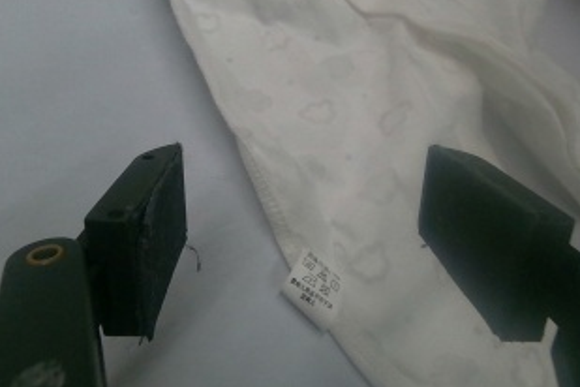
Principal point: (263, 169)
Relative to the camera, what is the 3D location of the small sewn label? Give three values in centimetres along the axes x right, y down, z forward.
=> (1.7, 3.9, 13.7)
